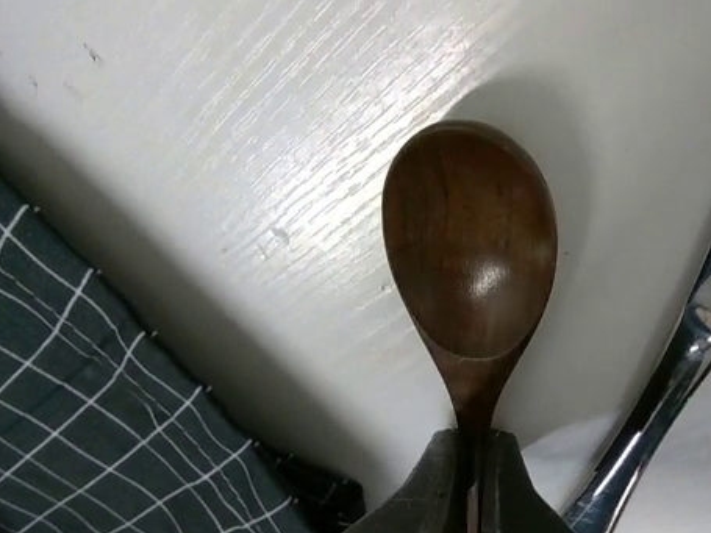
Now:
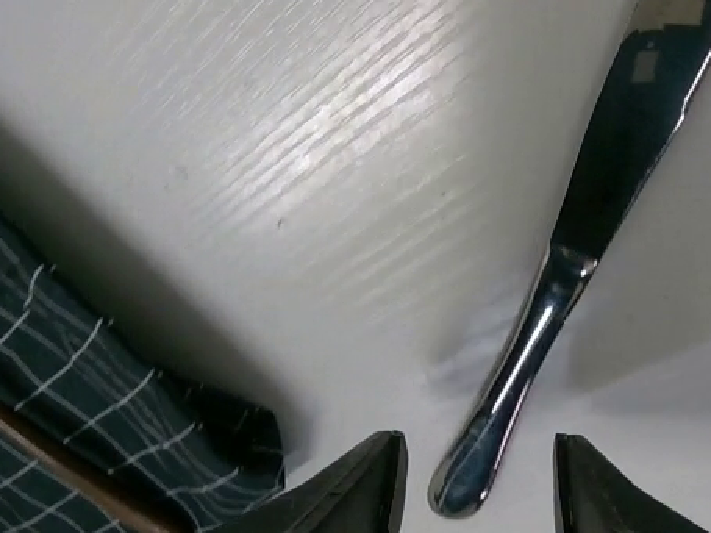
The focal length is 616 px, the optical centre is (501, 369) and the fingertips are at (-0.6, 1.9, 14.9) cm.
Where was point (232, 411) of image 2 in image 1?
[320, 484]
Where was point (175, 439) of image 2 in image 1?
[265, 516]
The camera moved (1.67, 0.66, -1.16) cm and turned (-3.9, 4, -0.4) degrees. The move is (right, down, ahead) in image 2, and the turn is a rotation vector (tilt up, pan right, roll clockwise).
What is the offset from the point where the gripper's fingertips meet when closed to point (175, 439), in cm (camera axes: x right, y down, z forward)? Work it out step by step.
Same point in image 1: (265, 516)
Lens distortion: small
Without the rotation = (265, 516) rotated by (3.9, -4, 0.4) degrees = (217, 474)
Parallax in x = 217 - 175 = 42 px
Pixels from centre = 217 - 501 = -284 px
Depth = (focal length * move right - pixels from centre * move ahead) / parallax = (616 * 1.67 - (-284) * (-1.16)) / 42 = (1028.72 - 329.44) / 42 = 699.28 / 42 = 16.6 cm
Right of the camera = (x - centre x) * depth / focal length = (175 - 501) * 16.6 / 616 = -8.8 cm
Down from the camera = (y - centre y) * depth / focal length = (439 - 369) * 16.6 / 616 = 1.9 cm
From the fingertips = (right, down, depth) - fingertips = (-8.8, 1.9, 16.6) - (-0.6, 1.9, 14.9) = (-8.2, 0.0, 1.7) cm
Between the fingers? no
